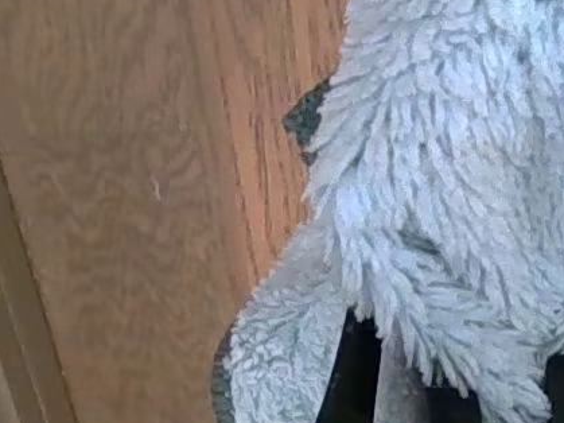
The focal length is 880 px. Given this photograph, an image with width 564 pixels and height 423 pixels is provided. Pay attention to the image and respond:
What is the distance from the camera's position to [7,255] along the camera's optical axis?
0.580 metres

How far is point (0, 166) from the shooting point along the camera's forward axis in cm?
56.5

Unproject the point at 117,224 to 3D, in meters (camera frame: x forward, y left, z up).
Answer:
(0.572, 0.100, -0.008)

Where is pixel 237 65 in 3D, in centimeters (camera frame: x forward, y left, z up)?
(50.5, 2.3, 8.3)

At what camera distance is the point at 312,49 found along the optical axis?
490 mm

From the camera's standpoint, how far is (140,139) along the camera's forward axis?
539mm

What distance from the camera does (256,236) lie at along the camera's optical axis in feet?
1.811

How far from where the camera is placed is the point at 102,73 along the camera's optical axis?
0.525 metres

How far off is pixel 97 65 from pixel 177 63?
48 mm

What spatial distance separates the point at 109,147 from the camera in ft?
1.795

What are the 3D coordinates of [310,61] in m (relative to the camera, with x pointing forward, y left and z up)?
(0.493, -0.018, 0.084)

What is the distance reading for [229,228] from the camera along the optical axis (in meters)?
0.553

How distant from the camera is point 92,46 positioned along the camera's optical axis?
0.519 m

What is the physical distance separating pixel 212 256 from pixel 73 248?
0.091 meters
